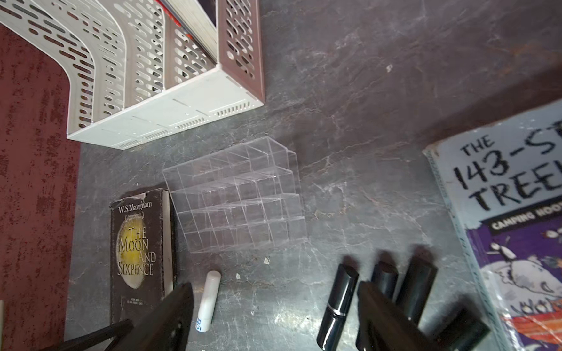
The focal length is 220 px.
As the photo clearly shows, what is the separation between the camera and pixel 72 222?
0.522m

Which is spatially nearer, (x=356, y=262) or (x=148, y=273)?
(x=356, y=262)

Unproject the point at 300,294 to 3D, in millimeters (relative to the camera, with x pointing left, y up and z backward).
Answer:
(-22, -124, -243)

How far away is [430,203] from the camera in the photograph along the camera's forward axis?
20.1 centimetres

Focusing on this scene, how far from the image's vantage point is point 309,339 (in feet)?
0.773

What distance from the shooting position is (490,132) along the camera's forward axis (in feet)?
0.547

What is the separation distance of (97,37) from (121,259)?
0.336 meters

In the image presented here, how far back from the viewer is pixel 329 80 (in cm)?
25.0

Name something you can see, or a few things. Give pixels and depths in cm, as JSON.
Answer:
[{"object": "white lipstick", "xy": [209, 301], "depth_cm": 28.0}]

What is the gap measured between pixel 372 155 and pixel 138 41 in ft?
1.135

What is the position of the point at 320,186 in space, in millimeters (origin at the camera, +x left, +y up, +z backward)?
(-43, -11, -244)

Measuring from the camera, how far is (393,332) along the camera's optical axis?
70mm

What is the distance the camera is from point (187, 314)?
0.091m

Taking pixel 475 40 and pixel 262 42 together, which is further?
pixel 262 42

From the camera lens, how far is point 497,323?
0.542ft

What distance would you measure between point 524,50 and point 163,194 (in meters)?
0.428

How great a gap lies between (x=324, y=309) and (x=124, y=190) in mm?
400

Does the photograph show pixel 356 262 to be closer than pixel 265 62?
Yes
